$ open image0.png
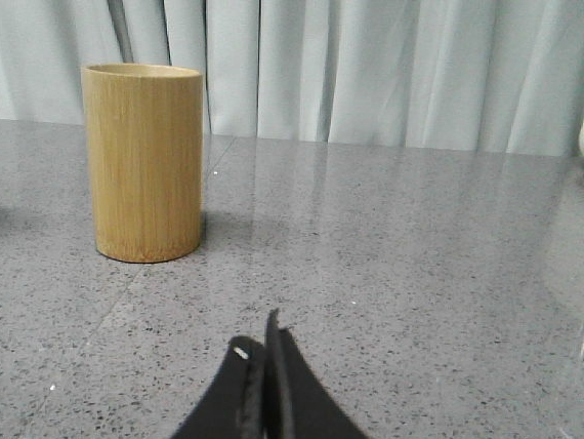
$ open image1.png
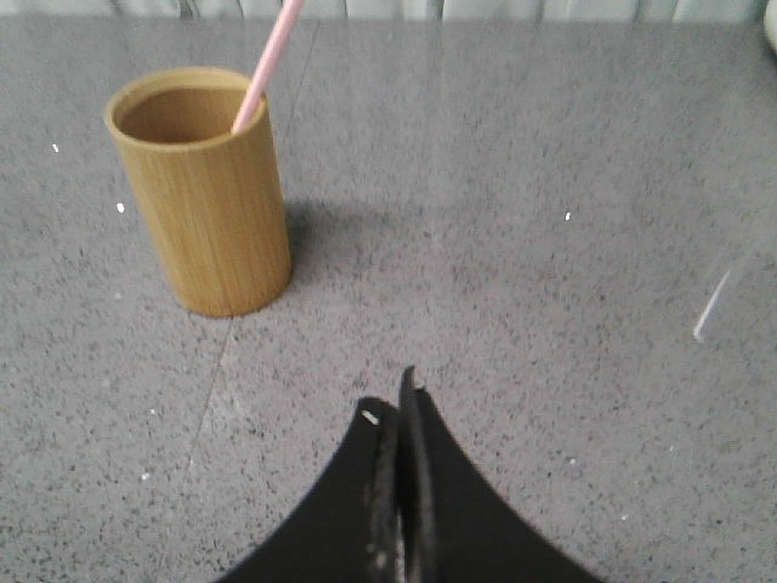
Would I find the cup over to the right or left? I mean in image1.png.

left

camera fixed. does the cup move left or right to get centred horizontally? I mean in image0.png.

right

